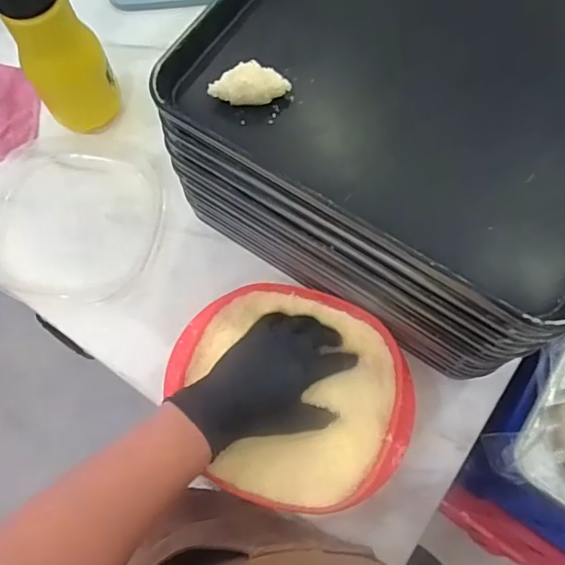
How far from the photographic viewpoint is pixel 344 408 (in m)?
0.503

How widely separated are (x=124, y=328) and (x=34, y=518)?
292 millimetres

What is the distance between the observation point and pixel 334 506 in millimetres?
476

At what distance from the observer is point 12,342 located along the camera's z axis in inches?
54.87

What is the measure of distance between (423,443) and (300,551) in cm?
20.9

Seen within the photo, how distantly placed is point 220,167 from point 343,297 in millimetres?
184

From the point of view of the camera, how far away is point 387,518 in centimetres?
53.7

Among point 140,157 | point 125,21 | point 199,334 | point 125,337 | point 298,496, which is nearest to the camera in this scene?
point 298,496

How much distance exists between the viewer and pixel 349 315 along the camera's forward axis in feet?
1.774

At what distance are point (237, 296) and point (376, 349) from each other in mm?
156

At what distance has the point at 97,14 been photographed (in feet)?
2.565

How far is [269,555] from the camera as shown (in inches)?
16.46

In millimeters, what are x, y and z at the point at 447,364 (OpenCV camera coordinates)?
(168, 83, 520)

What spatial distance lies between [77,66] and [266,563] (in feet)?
1.887

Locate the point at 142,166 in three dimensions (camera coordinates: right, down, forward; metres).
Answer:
(-0.185, -0.153, 0.680)

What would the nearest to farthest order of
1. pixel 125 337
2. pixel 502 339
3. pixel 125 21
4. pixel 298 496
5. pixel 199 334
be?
pixel 502 339 → pixel 298 496 → pixel 199 334 → pixel 125 337 → pixel 125 21

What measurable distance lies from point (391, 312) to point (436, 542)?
1.182m

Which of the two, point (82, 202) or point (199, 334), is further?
point (82, 202)

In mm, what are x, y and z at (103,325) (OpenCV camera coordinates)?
(-212, 51, 608)

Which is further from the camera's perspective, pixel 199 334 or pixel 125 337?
pixel 125 337

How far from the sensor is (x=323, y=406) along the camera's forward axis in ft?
1.620

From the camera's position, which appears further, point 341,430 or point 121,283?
point 121,283

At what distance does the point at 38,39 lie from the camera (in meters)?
0.569
